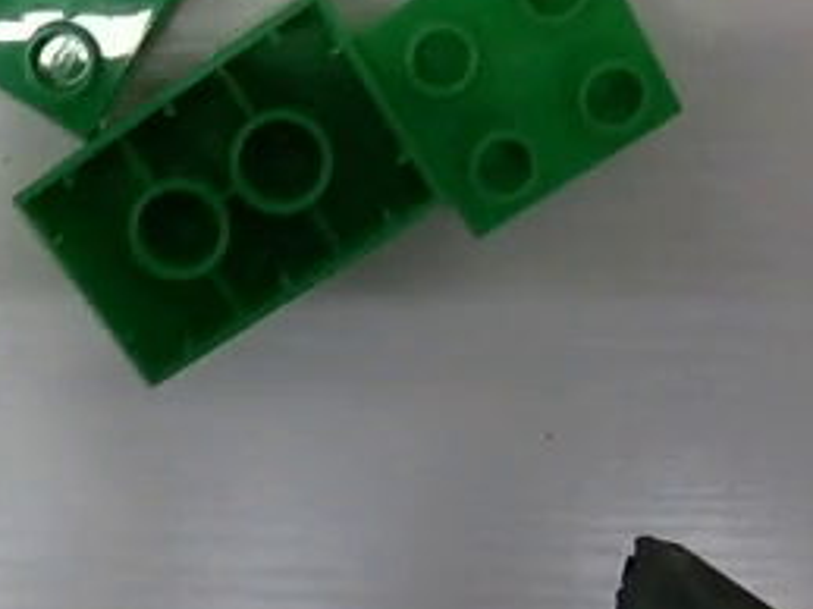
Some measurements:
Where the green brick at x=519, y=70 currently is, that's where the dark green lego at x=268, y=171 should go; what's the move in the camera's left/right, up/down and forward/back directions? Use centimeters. 3.2 right; 1.2 up; 0.6 back
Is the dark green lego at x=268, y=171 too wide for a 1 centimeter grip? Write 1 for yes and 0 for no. 1
